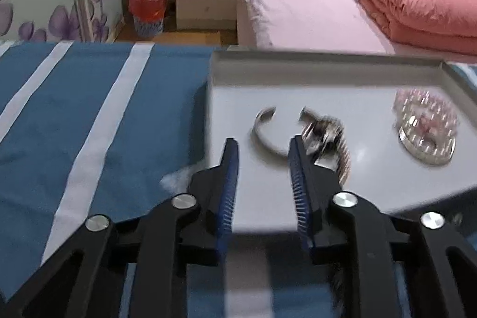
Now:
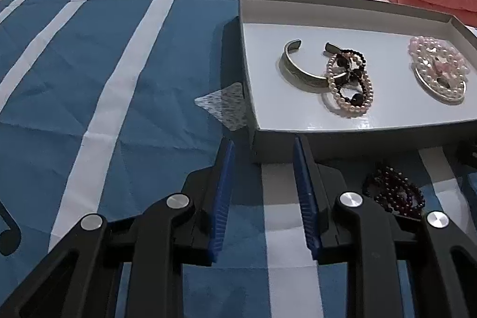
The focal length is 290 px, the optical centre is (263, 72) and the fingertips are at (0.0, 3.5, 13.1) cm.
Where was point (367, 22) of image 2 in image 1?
[349, 76]
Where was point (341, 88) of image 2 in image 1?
[315, 161]
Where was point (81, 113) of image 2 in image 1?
[53, 187]
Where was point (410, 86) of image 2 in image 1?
[392, 151]
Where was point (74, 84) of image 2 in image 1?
[47, 154]
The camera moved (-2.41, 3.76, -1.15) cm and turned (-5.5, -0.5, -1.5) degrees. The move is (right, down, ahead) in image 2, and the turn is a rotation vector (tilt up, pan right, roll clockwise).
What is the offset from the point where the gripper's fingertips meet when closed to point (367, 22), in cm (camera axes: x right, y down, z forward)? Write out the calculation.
Same point in image 1: (349, 76)
Lens distortion: too large to triangulate
Depth ≈ 32.8 cm
Right of the camera ≈ 12.4 cm
Down from the camera ≈ -6.0 cm
Offset = (right, down, depth) − fingertips = (12.4, -6.0, 32.8) − (0.0, 3.5, 13.1) = (12.4, -9.5, 19.7) cm
Would the fingertips close on that exact spot? no
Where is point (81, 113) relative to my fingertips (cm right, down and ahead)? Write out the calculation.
Same point in image 1: (53, 187)
Lens distortion: too large to triangulate
Depth ≈ 18.4 cm
Right of the camera ≈ -13.7 cm
Down from the camera ≈ 3.0 cm
Offset = (right, down, depth) − fingertips = (-13.7, 3.0, 18.4) − (0.0, 3.5, 13.1) = (-13.7, -0.5, 5.3) cm
Would the fingertips close on that exact spot? no
